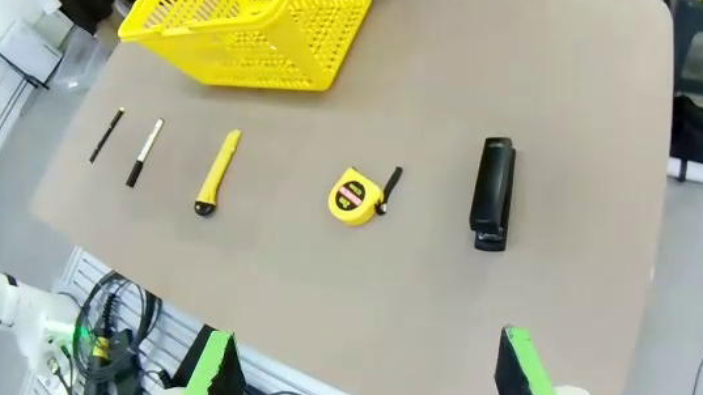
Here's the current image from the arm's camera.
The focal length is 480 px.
If this photo were printed on thin paper and viewed from the front, which side would the black stapler be on, left or right?
=> right
Which arrow key, left or right, moves a cursor on this image from the tape measure toward the black stapler?
=> right
